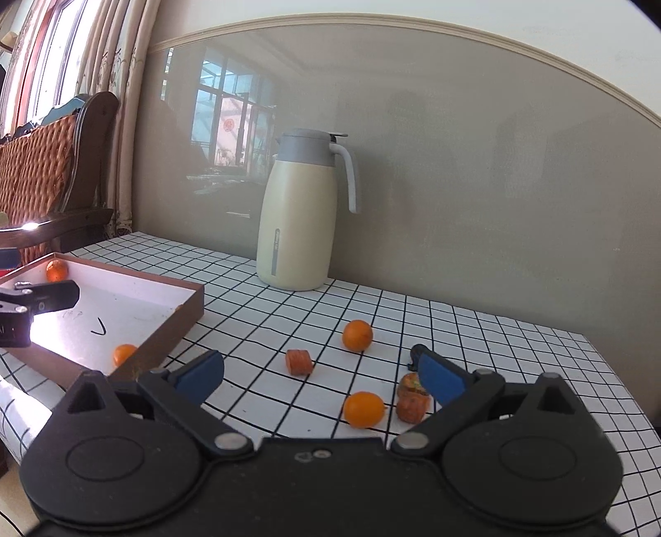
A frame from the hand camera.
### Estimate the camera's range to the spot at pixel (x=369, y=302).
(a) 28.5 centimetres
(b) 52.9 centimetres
(b)

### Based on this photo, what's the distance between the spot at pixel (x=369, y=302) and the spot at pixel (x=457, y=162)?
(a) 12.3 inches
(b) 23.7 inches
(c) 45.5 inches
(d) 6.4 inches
(a)

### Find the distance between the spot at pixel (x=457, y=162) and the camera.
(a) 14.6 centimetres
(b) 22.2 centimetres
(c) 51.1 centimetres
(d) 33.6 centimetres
(c)

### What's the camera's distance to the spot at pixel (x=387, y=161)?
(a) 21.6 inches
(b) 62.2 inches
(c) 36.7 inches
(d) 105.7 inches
(a)

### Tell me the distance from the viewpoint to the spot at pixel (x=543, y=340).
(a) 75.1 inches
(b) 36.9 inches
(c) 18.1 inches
(c)

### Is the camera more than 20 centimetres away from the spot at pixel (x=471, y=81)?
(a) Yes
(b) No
(a)

